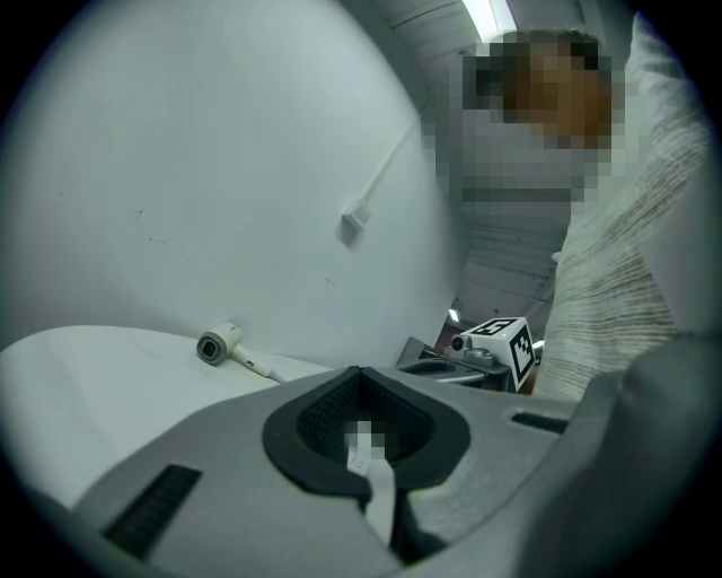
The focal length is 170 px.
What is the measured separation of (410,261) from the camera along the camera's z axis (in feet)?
3.356

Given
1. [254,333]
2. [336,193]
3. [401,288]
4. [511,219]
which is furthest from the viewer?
[511,219]

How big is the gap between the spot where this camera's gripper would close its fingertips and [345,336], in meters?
0.680

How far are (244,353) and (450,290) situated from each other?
216.1 centimetres

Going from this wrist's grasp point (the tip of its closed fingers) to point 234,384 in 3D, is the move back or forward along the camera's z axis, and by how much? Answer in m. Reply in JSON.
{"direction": "forward", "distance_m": 0.174}

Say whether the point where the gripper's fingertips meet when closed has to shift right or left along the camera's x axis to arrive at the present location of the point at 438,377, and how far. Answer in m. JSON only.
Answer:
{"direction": "right", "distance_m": 0.067}

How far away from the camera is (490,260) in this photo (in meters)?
2.311

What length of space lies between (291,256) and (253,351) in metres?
0.318

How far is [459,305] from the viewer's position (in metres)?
4.289

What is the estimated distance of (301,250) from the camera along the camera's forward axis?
20.21 inches

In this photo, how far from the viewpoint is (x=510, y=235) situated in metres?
1.698

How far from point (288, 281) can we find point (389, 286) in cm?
57.0

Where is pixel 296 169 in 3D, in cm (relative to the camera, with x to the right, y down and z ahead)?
(-18.8, -34.7, 42.6)

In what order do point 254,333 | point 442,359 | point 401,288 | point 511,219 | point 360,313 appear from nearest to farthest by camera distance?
1. point 442,359
2. point 254,333
3. point 360,313
4. point 401,288
5. point 511,219

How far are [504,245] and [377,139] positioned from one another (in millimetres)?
2316

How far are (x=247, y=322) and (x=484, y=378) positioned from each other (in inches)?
21.31

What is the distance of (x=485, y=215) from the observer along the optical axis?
5.510 feet

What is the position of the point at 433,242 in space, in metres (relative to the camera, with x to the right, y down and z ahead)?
(0.569, -0.352, 1.233)

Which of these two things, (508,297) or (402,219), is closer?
(402,219)

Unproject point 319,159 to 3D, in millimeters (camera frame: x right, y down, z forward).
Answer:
(-129, -411, 464)

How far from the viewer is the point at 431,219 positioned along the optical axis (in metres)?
1.123

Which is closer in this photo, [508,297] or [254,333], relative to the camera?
[254,333]

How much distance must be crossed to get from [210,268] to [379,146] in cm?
77.9

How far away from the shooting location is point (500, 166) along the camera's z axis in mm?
1041

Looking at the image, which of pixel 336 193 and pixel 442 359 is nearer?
pixel 442 359

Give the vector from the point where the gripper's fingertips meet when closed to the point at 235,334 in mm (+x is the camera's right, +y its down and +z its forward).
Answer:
(-325, 67, 259)

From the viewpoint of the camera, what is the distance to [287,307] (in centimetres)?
52.3
